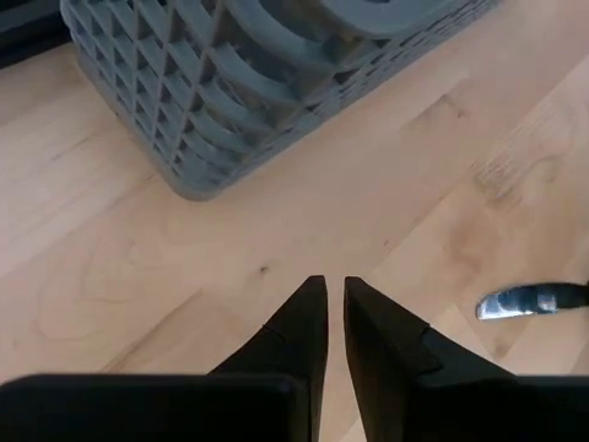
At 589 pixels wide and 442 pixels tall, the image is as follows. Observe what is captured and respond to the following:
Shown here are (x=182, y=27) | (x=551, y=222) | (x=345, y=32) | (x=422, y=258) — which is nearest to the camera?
(x=345, y=32)

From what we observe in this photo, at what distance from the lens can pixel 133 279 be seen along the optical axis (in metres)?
0.15

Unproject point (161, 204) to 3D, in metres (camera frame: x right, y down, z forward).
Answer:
(-0.054, -0.007, 0.163)

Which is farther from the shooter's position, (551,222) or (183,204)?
(551,222)

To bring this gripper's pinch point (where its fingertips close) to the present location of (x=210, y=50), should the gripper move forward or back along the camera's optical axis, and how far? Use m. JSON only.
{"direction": "back", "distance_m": 0.034}

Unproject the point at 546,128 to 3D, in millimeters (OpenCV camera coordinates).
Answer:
(174, -64, 268)

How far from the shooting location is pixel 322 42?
0.06 meters

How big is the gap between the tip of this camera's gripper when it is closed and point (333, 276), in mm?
79

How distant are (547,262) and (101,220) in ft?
0.84

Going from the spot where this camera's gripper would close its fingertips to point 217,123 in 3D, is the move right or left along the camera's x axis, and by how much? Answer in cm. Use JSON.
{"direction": "left", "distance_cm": 3.2}

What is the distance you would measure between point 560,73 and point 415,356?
311mm

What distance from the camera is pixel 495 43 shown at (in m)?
0.26

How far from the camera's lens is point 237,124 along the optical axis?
0.302 ft

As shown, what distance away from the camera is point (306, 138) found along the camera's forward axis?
0.19m

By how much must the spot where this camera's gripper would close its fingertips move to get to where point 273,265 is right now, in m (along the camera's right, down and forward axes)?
(-0.023, 0.000, 0.068)

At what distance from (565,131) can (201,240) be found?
0.27 m

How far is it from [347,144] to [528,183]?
13.4 centimetres

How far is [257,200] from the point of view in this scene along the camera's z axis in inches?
7.04

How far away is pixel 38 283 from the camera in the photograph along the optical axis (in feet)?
0.47

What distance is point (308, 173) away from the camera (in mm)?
191

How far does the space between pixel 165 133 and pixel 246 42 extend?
6.3cm

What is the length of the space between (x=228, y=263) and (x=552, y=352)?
0.21 metres

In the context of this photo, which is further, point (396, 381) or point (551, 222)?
point (551, 222)

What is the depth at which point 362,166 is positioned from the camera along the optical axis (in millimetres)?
204

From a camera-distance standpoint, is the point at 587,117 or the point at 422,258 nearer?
the point at 422,258

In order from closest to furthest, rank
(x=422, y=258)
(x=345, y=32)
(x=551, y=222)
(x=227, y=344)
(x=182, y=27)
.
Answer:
(x=345, y=32)
(x=182, y=27)
(x=227, y=344)
(x=422, y=258)
(x=551, y=222)

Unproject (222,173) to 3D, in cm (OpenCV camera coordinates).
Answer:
(-2.3, -1.5, 13.1)
